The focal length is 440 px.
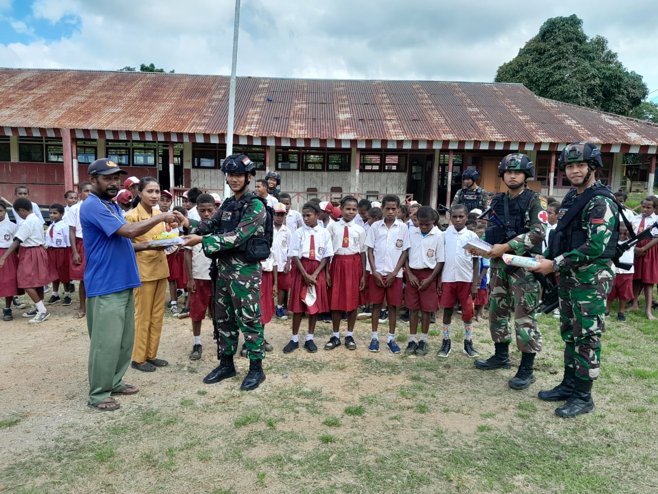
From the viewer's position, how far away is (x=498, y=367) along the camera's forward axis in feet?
15.7

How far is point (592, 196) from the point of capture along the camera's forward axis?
3652mm

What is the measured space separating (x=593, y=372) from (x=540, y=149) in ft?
45.0

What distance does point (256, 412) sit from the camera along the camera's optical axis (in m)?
3.73

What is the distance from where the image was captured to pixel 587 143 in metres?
3.65

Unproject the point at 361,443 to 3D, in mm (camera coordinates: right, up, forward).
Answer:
(243, -1463, 3270)

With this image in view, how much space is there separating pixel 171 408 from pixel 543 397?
3321mm

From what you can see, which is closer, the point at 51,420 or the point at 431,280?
the point at 51,420

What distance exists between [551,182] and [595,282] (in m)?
14.7

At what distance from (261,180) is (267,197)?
46 centimetres

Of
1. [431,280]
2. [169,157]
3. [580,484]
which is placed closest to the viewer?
[580,484]

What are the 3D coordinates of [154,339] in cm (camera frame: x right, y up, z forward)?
(-186, -99, 470)

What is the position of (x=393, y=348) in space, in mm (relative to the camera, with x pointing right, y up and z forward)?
(771, -1214, 5254)

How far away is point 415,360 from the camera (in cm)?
500

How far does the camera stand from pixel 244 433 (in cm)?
340

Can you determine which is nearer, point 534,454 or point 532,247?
point 534,454

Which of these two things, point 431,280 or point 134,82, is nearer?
point 431,280

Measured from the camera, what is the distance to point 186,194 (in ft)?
25.6

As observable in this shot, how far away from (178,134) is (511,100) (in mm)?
13793

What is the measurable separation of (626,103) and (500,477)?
1089 inches

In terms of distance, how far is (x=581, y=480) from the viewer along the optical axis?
9.34 feet

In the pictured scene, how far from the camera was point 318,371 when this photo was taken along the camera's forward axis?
4680 millimetres

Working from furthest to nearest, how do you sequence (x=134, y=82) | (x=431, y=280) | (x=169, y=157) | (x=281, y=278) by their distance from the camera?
1. (x=134, y=82)
2. (x=169, y=157)
3. (x=281, y=278)
4. (x=431, y=280)
